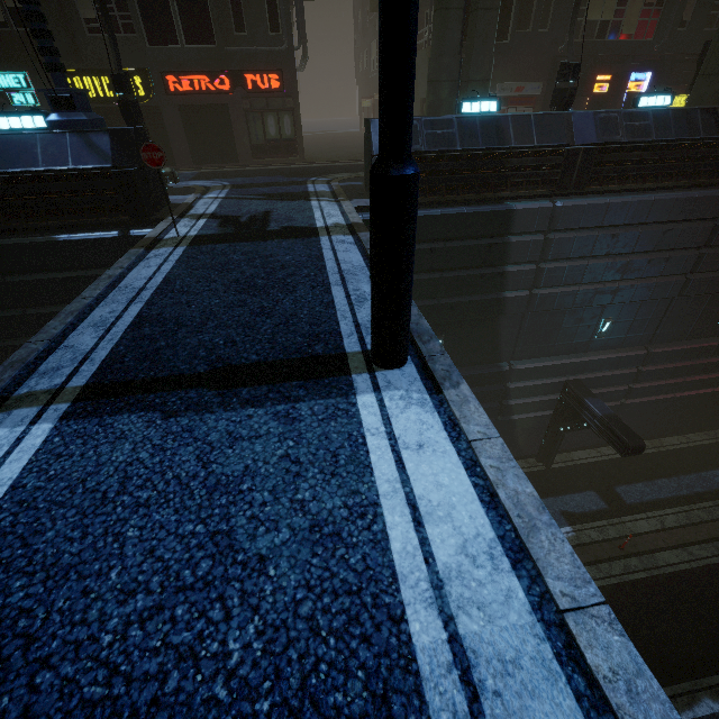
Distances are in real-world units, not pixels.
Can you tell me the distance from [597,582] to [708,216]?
13.1 metres

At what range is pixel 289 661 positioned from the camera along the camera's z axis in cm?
184

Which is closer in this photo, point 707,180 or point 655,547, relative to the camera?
point 707,180

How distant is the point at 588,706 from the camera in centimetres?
170

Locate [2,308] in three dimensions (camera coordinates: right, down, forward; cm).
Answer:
(-990, -142, 998)

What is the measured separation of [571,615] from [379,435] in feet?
5.48

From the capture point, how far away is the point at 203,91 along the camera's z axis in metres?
16.5

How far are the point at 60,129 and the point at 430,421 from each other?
1141cm

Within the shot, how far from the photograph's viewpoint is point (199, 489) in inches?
106

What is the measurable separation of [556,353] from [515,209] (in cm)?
648

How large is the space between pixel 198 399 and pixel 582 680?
342 cm

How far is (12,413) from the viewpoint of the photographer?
3.43 metres

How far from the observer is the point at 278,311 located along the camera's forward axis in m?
5.00

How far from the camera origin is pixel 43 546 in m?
2.37

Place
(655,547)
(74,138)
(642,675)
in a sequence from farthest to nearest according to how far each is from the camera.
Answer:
(655,547) > (74,138) > (642,675)

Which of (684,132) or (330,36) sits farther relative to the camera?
(330,36)

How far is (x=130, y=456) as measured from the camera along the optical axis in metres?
2.97

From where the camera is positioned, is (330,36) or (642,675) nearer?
(642,675)

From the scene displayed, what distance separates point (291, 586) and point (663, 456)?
2200 cm

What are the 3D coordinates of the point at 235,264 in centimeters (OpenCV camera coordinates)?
(-227, -173, 657)

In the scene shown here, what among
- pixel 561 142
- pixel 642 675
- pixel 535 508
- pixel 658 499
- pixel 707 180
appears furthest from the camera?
pixel 658 499

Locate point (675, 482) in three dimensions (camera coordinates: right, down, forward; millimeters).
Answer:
(14432, 5614, 16406)

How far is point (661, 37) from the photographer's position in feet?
59.4
